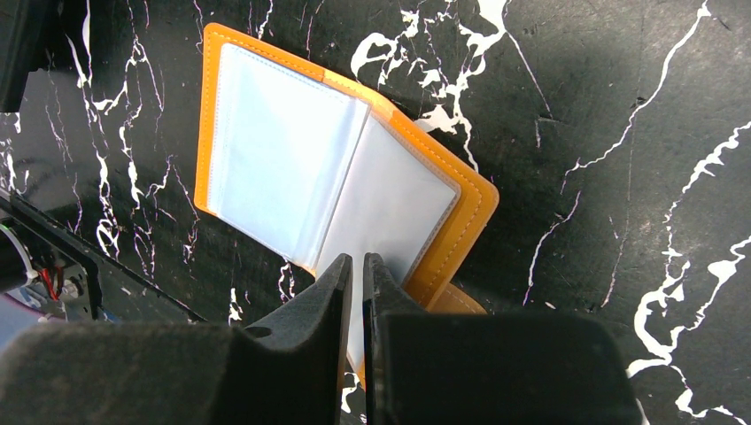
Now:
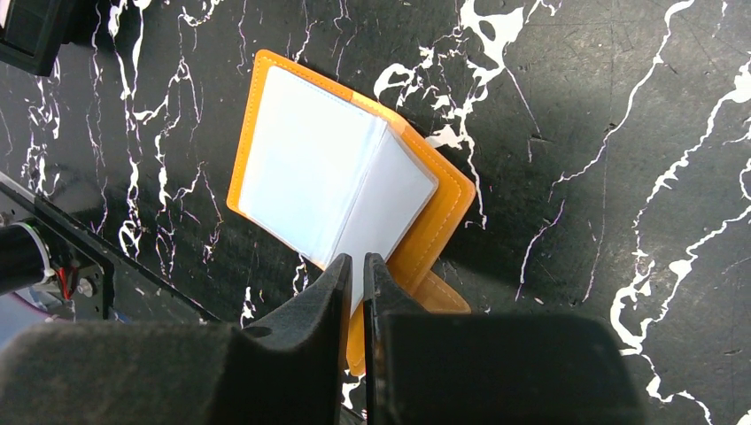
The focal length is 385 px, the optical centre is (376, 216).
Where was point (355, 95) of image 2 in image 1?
[328, 73]
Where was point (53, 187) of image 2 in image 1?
[25, 184]
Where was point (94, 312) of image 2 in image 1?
[83, 313]
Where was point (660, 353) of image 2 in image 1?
[693, 365]
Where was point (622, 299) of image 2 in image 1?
[648, 305]
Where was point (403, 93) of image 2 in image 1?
[385, 69]
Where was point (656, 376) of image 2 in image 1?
[688, 389]
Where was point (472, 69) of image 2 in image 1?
[466, 36]
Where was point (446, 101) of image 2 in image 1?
[436, 76]
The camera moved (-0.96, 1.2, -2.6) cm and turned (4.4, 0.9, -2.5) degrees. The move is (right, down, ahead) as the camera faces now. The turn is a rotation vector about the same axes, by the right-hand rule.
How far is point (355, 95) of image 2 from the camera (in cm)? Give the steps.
Same point in image 1: (328, 73)
Lens distortion: small
Without the rotation = (328, 73) rotated by (-4.4, -0.9, 2.5) degrees = (329, 104)
Disparity in x = 329 - 355 = -26 px
Pixels from centre = 329 - 376 = -47 px
Depth = (focal length * move right - pixels from centre * move ahead) / disparity = (385 * (-0.96) - (-47) * (-2.6)) / (-26) = (-369.6 - 122.2) / (-26) = -491.8 / (-26) = 18.9 cm
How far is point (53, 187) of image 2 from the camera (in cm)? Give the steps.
Same point in image 1: (25, 184)
Lens distortion: small
Without the rotation = (25, 184) rotated by (-4.4, -0.9, 2.5) degrees = (17, 198)
Disparity in x = 17 - 53 = -36 px
Pixels from centre = 17 - 376 = -359 px
Depth = (focal length * move right - pixels from centre * move ahead) / disparity = (385 * (-0.96) - (-359) * (-2.6)) / (-36) = (-369.6 - 933.4) / (-36) = -1303 / (-36) = 36.2 cm
